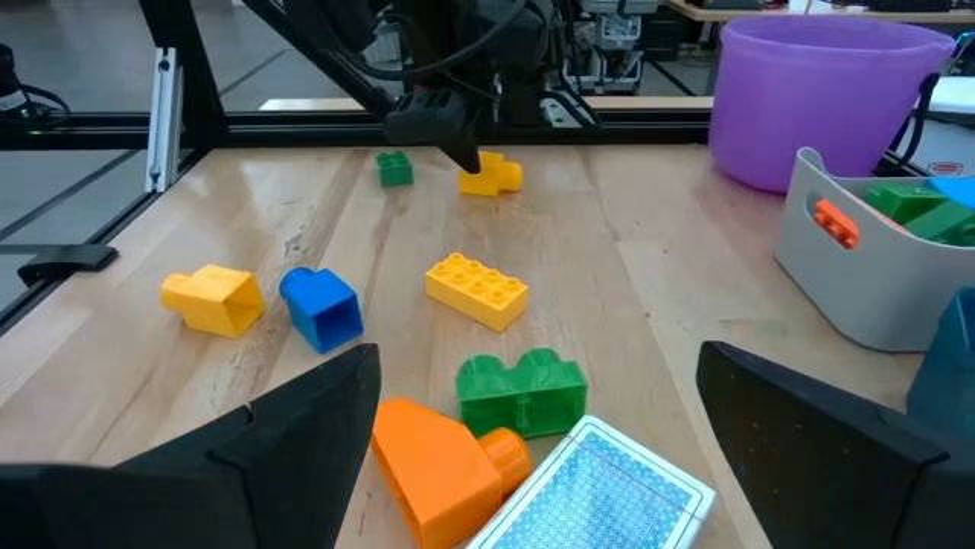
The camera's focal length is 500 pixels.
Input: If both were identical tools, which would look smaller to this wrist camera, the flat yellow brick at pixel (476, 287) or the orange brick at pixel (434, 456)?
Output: The flat yellow brick.
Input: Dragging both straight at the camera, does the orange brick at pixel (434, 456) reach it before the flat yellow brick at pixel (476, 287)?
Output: Yes.
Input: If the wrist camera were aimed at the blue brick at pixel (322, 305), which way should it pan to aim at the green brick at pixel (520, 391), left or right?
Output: Right.
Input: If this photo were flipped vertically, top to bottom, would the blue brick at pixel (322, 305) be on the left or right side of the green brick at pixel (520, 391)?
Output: Left.
